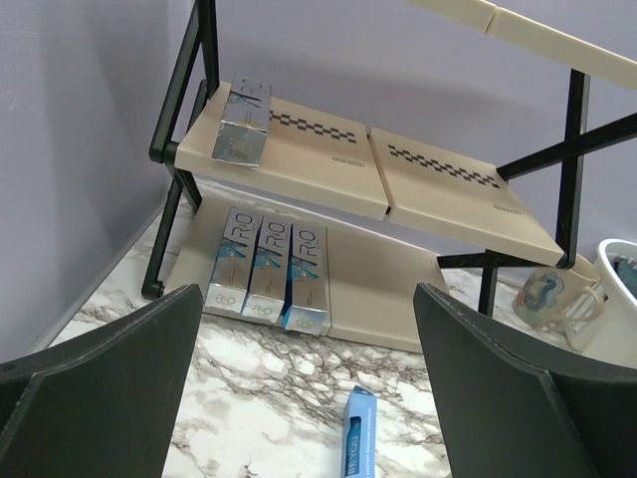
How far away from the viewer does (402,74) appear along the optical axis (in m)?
0.643

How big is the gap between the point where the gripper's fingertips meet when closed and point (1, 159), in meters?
0.332

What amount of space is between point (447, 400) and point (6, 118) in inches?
15.42

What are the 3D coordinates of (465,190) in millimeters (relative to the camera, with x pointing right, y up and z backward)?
(204, 75, -550)

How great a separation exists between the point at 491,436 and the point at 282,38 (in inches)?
26.01

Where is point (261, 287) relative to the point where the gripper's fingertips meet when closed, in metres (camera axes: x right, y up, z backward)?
(-0.071, -0.038, -0.356)

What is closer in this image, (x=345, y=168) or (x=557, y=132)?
(x=345, y=168)

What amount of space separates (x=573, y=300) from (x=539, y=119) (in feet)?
1.072

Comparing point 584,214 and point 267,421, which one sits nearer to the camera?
point 267,421

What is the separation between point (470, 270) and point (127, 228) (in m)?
0.667

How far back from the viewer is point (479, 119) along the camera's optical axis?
0.680 m

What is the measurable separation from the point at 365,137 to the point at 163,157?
0.303 meters

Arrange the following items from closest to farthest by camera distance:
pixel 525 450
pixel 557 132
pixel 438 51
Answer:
pixel 525 450, pixel 438 51, pixel 557 132

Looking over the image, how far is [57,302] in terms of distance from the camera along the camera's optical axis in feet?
1.564

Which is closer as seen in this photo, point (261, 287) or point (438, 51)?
point (261, 287)

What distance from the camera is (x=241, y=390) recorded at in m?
0.460

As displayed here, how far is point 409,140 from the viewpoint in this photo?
636 mm

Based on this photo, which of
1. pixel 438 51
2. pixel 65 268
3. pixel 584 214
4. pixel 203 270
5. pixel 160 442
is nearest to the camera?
pixel 160 442

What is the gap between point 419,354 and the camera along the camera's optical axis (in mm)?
596

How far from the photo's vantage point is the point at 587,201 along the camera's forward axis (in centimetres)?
76.4

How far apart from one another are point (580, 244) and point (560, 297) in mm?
205

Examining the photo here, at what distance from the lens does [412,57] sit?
62.8cm

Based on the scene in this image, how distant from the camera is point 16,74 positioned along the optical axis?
316 millimetres

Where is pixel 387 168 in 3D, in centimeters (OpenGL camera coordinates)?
(8.8, 9.9, -51.5)

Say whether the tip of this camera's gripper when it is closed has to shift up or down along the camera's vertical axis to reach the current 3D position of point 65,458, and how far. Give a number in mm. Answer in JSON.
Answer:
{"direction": "down", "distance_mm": 22}

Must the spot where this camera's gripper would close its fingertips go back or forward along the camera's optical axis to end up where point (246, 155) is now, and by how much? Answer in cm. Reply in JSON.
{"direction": "forward", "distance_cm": 23.3}

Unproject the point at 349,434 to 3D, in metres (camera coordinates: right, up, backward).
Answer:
(0.033, -0.218, -0.443)
